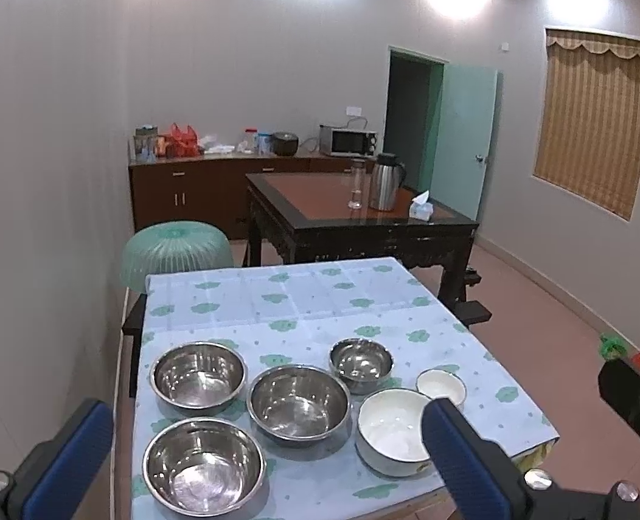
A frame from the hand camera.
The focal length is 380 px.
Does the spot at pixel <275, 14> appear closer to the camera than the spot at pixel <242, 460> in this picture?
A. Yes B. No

B. No

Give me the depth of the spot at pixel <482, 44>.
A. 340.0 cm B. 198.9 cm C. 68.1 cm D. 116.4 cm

A. 340.0 cm

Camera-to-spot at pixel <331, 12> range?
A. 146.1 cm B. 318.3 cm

B. 318.3 cm

